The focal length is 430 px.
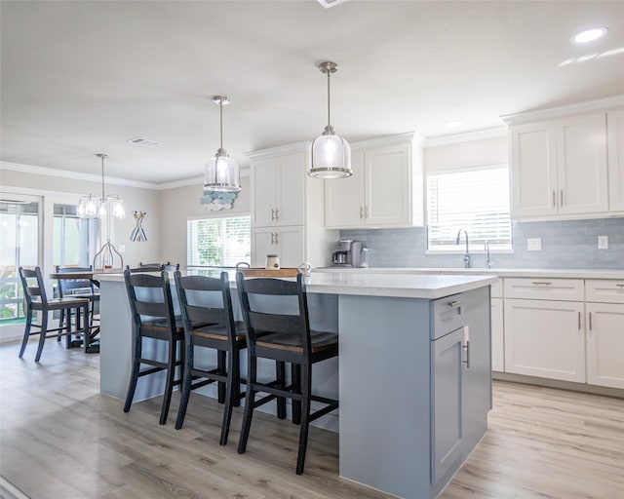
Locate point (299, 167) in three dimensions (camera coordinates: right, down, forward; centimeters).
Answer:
(-14, -95, 493)

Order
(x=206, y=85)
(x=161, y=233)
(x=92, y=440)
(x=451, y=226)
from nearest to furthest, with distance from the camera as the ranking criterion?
(x=92, y=440), (x=206, y=85), (x=451, y=226), (x=161, y=233)

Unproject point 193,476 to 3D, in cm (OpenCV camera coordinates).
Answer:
(-57, 109, 204)

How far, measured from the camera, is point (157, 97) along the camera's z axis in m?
3.42

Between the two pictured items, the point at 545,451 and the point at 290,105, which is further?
the point at 290,105

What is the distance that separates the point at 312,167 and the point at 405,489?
1.87 m

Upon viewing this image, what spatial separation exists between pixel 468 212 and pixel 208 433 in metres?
3.42

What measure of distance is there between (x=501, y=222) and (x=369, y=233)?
151 cm

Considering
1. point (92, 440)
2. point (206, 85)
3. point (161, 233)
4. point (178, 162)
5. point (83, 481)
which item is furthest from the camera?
point (161, 233)

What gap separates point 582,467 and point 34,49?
3.86 metres

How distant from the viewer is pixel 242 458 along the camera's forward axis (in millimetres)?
2217

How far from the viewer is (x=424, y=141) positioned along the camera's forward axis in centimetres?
473

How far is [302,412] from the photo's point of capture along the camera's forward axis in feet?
6.74

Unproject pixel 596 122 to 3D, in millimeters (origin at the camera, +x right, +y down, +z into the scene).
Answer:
(2362, -1057, 3547)

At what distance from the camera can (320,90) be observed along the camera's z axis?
10.8 feet

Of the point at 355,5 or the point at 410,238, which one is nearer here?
the point at 355,5

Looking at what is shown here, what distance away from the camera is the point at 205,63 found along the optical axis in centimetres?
282

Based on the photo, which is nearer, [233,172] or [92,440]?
[92,440]

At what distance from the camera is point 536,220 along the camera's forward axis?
12.7 feet

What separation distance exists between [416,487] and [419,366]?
0.51m

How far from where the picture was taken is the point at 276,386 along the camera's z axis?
8.47 feet

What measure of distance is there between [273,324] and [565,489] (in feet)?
5.01

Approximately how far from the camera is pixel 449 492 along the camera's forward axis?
1.90 meters
